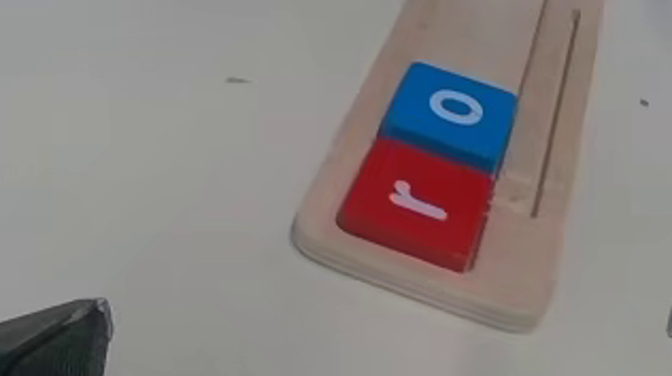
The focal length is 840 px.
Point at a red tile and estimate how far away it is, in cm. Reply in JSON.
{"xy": [417, 202], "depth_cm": 20.4}
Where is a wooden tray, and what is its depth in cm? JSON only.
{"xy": [507, 18], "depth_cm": 27.9}
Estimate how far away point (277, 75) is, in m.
0.24
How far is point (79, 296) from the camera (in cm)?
18.0
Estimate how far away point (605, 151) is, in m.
0.24
